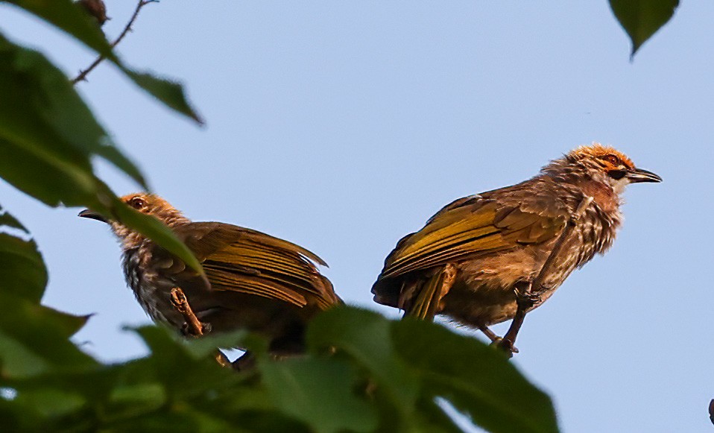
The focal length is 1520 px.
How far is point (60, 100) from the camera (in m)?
0.317
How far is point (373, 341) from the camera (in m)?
0.318
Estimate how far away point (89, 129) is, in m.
0.315
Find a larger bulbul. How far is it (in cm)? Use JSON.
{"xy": [510, 242], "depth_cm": 75.3}
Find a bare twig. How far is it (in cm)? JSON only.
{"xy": [542, 276], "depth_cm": 65.0}
